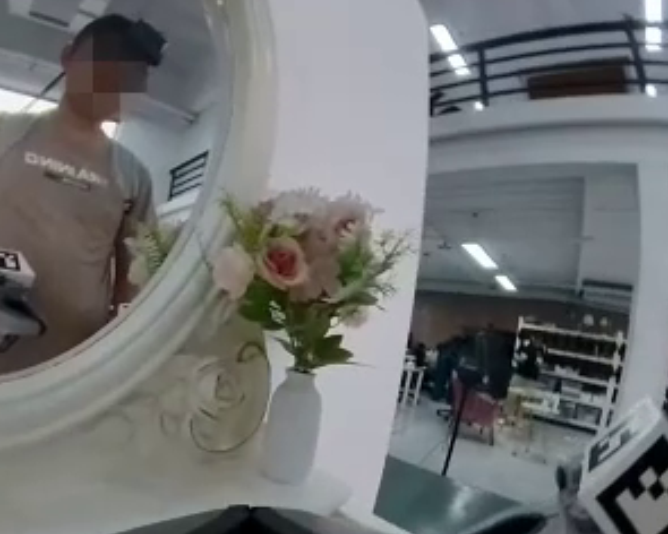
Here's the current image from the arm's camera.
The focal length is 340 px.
camera to the surface at 506,73 distance pls
(Unit: metres) Return JSON. Answer: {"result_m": 2.92}
Which is at a greater distance from the camera, the surface at 515,514 or the surface at 503,177? Return JSON. Answer: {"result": "surface at 503,177"}
How far does the surface at 463,105 lie from the point of view of this shot? (Unit: metres) Return JSON. Answer: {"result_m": 3.11}
